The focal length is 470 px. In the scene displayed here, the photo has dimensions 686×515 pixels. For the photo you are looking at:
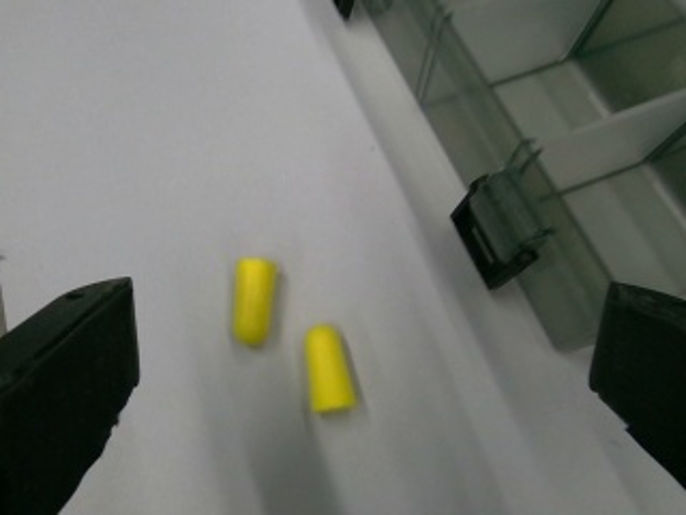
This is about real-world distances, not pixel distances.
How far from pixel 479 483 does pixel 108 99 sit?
18.0cm

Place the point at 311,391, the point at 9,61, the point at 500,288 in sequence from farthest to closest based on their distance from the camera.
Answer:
the point at 9,61
the point at 500,288
the point at 311,391

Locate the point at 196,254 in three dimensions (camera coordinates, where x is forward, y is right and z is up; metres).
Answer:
(0.150, -0.048, 0.001)

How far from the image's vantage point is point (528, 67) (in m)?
0.175

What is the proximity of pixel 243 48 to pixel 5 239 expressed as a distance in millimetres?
111

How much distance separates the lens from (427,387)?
13.8 cm

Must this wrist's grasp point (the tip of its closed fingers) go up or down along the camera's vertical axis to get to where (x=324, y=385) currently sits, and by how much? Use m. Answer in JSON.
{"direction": "down", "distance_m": 0.028}

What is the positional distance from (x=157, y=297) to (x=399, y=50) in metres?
0.120

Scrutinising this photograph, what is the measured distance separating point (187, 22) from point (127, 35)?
2.4 cm

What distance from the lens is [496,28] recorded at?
0.482 ft

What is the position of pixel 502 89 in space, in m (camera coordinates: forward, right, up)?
(0.175, 0.059, 0.062)

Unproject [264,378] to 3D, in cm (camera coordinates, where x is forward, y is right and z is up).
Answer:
(13.8, -2.3, -3.6)

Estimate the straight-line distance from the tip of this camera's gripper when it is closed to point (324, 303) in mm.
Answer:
35

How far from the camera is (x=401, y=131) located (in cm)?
16.9

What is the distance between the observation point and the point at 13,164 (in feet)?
0.524

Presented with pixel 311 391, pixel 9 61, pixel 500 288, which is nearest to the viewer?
pixel 311 391

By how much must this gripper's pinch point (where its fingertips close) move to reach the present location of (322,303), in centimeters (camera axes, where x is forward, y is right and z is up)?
(3.3, -0.9, -0.8)

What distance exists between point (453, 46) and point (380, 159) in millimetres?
45

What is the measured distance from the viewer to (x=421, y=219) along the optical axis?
15.7cm

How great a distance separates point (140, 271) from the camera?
148 mm

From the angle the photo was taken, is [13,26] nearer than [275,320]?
No

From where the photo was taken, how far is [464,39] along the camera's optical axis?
0.476 feet

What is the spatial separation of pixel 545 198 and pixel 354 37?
10.8 centimetres

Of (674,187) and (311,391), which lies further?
(674,187)

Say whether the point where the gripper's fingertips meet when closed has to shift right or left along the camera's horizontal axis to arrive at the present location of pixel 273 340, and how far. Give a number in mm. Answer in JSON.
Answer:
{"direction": "left", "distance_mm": 24}

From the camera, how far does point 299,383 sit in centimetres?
13.7

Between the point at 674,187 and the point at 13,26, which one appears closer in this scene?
the point at 674,187
